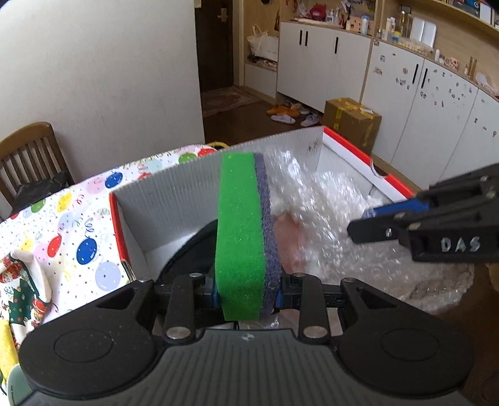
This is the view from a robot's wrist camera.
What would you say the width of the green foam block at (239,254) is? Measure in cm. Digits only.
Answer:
2.2
